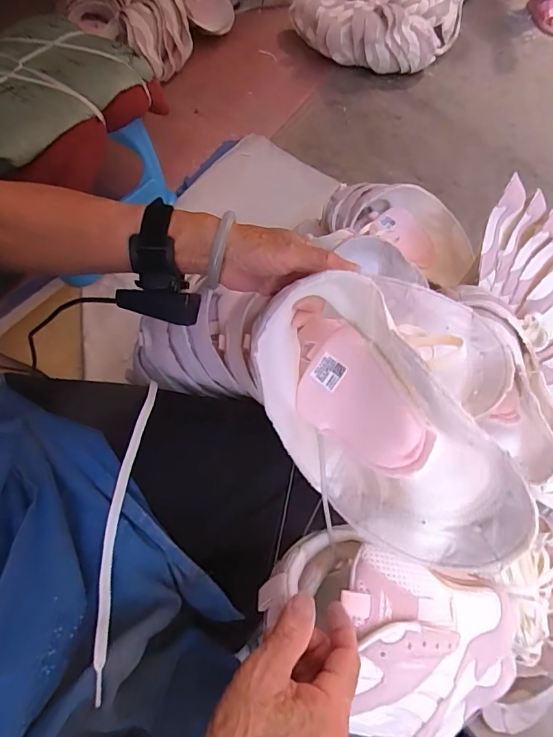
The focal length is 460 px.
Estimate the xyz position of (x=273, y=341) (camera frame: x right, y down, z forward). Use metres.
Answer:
(-0.003, -0.022, 0.349)

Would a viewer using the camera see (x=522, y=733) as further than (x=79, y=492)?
Yes

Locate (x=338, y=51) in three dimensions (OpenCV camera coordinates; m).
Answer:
(0.181, -0.923, 1.250)

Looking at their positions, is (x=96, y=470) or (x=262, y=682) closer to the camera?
(x=262, y=682)

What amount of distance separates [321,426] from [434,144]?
1.145m

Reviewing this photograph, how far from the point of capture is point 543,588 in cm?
66.1

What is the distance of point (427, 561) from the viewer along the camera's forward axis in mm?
327

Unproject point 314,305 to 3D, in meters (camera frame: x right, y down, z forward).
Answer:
(0.030, -0.053, 0.372)

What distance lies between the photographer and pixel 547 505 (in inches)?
27.05

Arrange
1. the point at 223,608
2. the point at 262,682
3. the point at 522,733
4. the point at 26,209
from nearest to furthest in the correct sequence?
the point at 262,682 < the point at 26,209 < the point at 223,608 < the point at 522,733

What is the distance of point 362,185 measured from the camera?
78.5 centimetres

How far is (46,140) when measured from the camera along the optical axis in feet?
2.101

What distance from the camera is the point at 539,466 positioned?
551 mm

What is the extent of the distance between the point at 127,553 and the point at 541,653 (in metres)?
0.554

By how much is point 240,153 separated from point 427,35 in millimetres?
696

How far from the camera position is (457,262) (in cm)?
78.3

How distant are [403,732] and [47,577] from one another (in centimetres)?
29.1

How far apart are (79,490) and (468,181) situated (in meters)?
1.123

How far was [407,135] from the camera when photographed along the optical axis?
1235 millimetres

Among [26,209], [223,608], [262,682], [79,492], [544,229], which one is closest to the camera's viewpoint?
[262,682]

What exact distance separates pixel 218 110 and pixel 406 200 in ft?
2.260

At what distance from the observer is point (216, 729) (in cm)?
26.6

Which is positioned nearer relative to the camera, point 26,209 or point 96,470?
point 26,209
